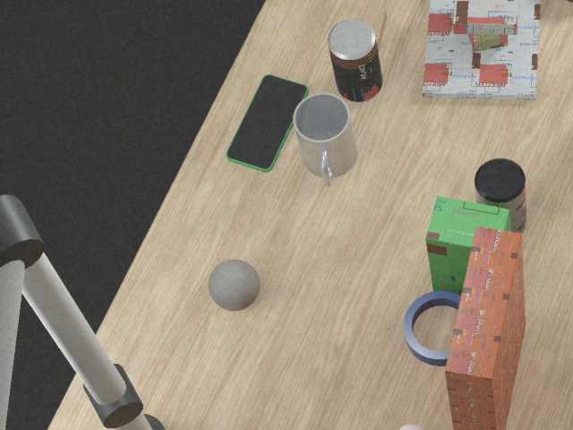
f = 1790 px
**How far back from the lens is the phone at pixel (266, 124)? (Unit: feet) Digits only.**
8.3

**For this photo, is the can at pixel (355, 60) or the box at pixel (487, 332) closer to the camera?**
box

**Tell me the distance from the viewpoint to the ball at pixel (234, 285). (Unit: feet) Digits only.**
7.8

